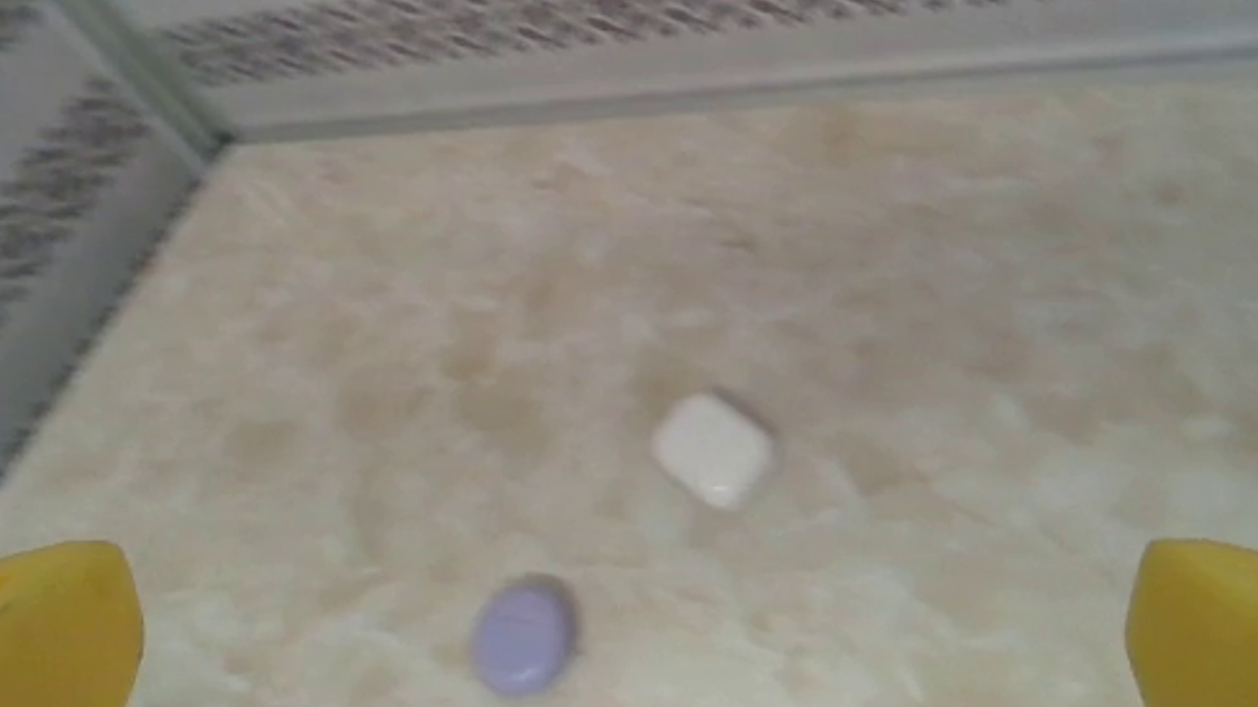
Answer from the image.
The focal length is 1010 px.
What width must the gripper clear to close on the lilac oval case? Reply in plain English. The width of the lilac oval case is 4.9 cm.
